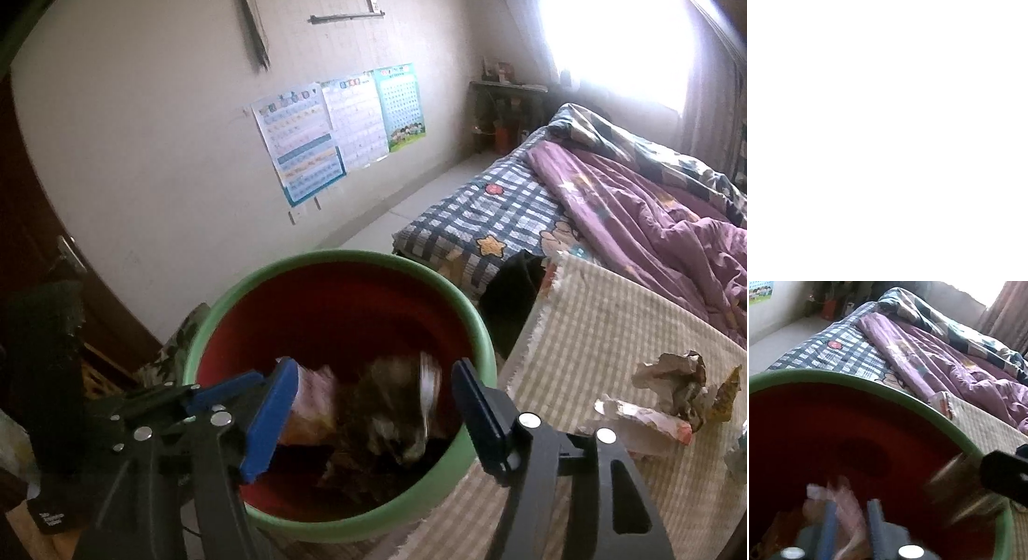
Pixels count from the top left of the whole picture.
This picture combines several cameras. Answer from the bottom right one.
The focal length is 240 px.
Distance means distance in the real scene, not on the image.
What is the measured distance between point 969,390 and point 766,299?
67.04 inches

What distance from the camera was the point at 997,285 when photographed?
228.2cm

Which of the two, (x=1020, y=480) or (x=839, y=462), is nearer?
(x=1020, y=480)

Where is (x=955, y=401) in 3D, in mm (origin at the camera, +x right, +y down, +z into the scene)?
(114, -34, 398)

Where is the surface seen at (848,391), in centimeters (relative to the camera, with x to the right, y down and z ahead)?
(-3.9, -2.9, 22.9)

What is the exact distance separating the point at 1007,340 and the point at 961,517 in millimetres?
2989

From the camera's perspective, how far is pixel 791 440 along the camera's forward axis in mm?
221

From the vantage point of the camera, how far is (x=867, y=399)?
237 mm

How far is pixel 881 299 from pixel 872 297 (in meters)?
0.848

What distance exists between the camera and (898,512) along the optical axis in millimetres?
254

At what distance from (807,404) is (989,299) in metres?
2.945

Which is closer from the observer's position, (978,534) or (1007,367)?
(978,534)

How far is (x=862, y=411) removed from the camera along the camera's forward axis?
0.795 feet

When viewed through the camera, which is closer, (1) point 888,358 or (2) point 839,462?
(2) point 839,462

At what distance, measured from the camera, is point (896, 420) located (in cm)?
24.7

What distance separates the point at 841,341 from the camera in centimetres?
115.5

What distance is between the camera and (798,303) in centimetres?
218.9

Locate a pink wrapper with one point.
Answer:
(847, 513)
